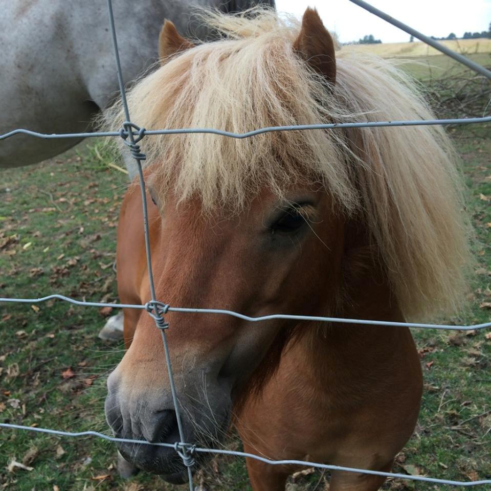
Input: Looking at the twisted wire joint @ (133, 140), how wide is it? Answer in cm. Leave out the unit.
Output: 2.0
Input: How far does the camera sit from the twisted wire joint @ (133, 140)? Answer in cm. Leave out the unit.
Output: 63.9
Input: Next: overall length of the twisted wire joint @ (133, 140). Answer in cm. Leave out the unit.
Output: 3.8
